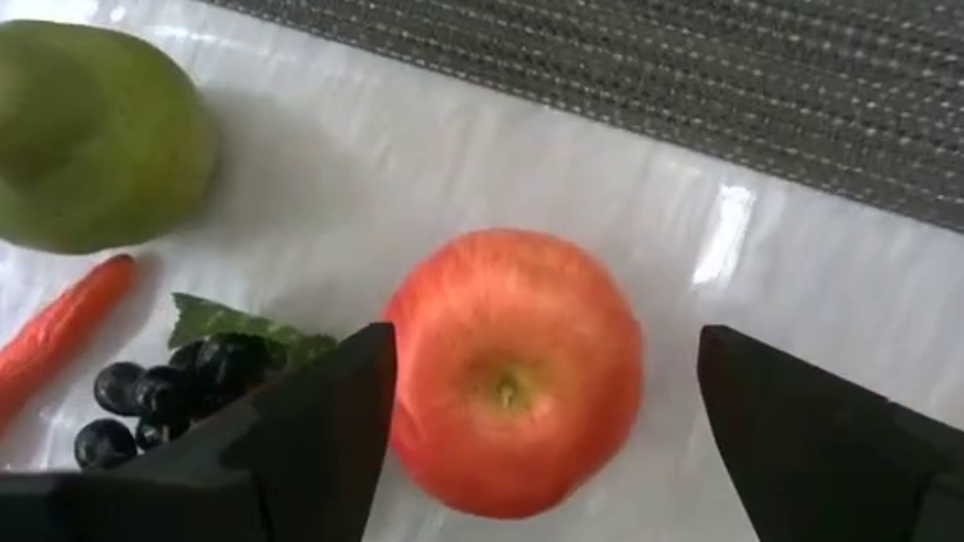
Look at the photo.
Prompt: What's the fingertip-to-target distance if the target is the pear, in centimetres? A rough figure will do.
Response: About 15 cm

Prompt: Sideways, where's the chili compared to the fingertips, in centimetres? A rough figure will do.
Response: Left: 19 cm

Prompt: To center the red apple on the gripper's axis, what sideways and vertical motion is required, in centimetres? A rough figure will do.
Response: Left: 1 cm and down: 2 cm

Prompt: If the hand keeps moving straight where it points, how far until the fingertips are level with the chili, in centimetres? A rough figure will do.
Response: About 9 cm

Prompt: Based on the wrist camera, what up or down move of the end effector aligns it with the chili, in centimetres? A rough figure will do.
Response: Down: 6 cm

